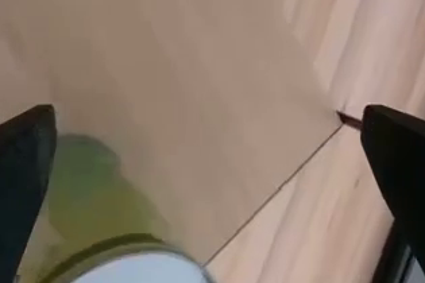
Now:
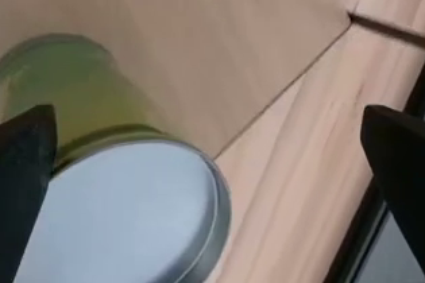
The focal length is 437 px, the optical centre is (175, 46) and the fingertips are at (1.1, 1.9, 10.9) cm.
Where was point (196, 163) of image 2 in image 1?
[192, 272]
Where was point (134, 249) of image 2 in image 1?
out of view
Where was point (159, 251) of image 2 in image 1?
out of view
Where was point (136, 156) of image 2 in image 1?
[135, 268]
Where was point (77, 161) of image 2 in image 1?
[78, 275]
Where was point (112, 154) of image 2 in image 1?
[112, 267]
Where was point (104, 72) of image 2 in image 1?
[109, 177]
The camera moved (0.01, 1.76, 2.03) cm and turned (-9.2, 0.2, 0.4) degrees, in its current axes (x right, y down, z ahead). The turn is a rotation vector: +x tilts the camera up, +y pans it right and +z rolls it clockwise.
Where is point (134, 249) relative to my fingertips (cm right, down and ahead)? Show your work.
Match in image 1: out of view, so can't triangulate
Depth ≈ 11.9 cm
Right of the camera = (x − centre x) × depth ÷ focal length = (134 − 175) × 11.9 ÷ 437 = -1.1 cm
Down from the camera = (y − centre y) × depth ÷ focal length = (249 − 46) × 11.9 ÷ 437 = 5.5 cm
From the fingertips = (right, down, depth) − fingertips = (-1.1, 5.5, 11.9) − (1.1, 1.9, 10.9) = (-2.2, 3.6, 1.0) cm
Would closing now pinch that exact spot? no
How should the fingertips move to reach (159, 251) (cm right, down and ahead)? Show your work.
Match in image 1: out of view, so can't triangulate
Depth ≈ 12.3 cm
Right of the camera = (x − centre x) × depth ÷ focal length = (159 − 175) × 12.3 ÷ 437 = -0.5 cm
Down from the camera = (y − centre y) × depth ÷ focal length = (251 − 46) × 12.3 ÷ 437 = 5.8 cm
From the fingertips = (right, down, depth) − fingertips = (-0.5, 5.8, 12.3) − (1.1, 1.9, 10.9) = (-1.6, 3.9, 1.4) cm
Would closing now pinch that exact spot? no
